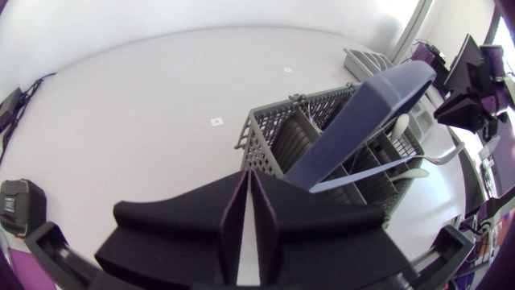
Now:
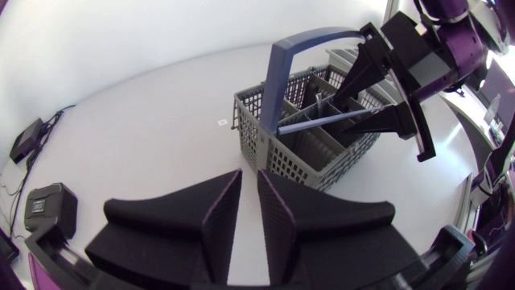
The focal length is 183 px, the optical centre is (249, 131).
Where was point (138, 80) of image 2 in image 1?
[125, 50]
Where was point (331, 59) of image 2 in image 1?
[347, 59]
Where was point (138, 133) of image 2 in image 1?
[115, 123]
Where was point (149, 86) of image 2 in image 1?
[135, 60]
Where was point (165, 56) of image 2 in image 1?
[160, 25]
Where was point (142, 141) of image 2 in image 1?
[118, 135]
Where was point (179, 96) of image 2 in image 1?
[169, 78]
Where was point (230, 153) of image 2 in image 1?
[224, 168]
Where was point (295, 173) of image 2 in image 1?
hidden
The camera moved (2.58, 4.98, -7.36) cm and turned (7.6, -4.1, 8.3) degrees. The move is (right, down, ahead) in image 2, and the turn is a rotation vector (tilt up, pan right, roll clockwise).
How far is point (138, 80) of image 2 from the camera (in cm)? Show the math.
In image 1: (125, 50)
Lens distortion: too large to triangulate
Estimated depth ≈ 51.9 cm
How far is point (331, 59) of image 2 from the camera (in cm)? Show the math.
In image 1: (347, 59)
Lens distortion: too large to triangulate
Estimated depth ≈ 54.9 cm
